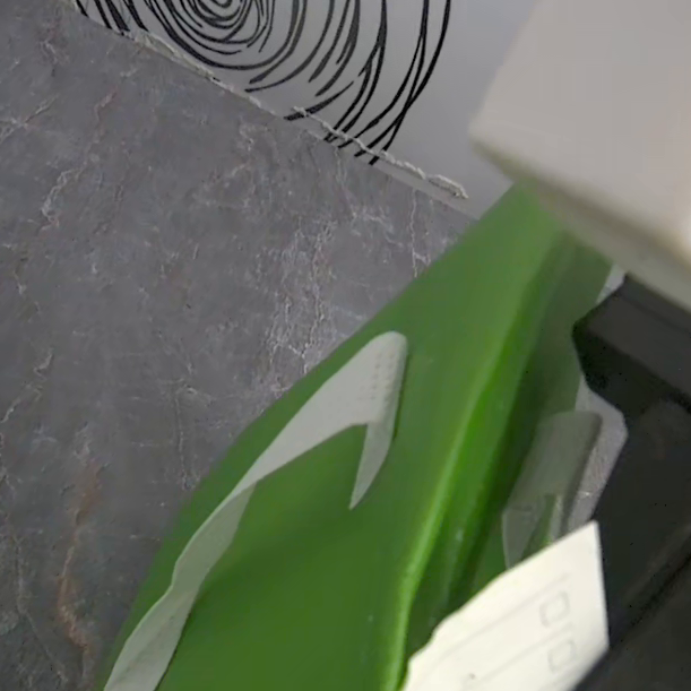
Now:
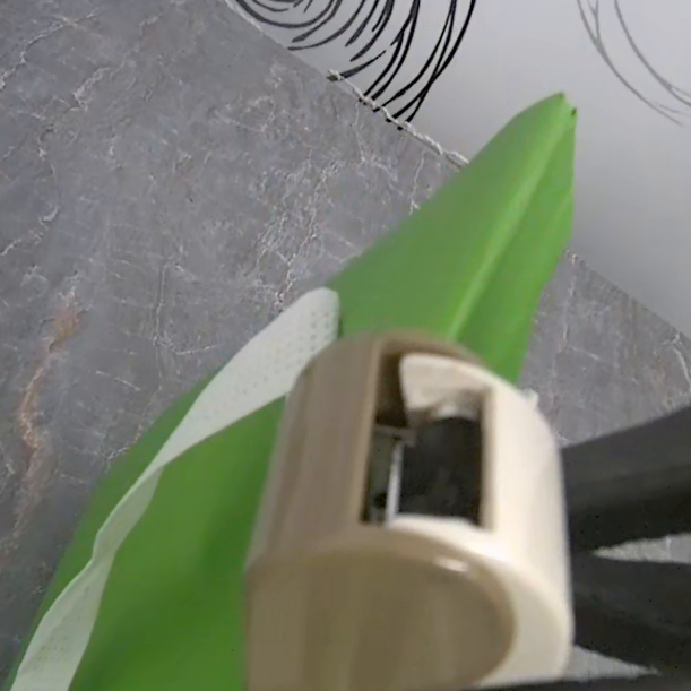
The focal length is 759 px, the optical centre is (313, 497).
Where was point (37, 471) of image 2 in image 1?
[91, 670]
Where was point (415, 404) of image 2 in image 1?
moved
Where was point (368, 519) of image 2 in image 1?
moved
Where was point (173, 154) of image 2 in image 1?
[159, 256]
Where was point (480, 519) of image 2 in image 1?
moved
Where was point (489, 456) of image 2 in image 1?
moved
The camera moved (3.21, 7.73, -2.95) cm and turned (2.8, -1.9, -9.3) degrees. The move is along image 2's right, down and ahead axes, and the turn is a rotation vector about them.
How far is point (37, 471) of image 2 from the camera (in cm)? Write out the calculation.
Same point in image 1: (91, 670)
Lens distortion: small, but non-square pixels can throw off triangulation
Depth: about 33.6 cm
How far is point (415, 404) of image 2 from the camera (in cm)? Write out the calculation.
Same point in image 1: it moved, so can't triangulate
Depth: about 7.8 cm
